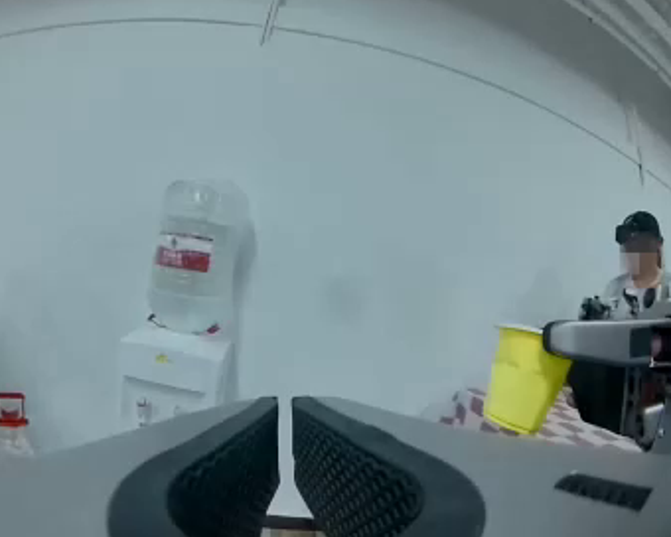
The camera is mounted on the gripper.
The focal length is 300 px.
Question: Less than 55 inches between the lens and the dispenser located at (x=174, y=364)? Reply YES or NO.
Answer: YES

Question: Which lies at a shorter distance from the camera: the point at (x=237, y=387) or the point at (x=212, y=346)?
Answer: That would be the point at (x=212, y=346).

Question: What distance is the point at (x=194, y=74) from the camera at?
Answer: Somewhere near 35.8 inches.

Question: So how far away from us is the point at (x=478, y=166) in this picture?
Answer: That's 44.6 inches.

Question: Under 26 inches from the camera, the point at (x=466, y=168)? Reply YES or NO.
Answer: NO

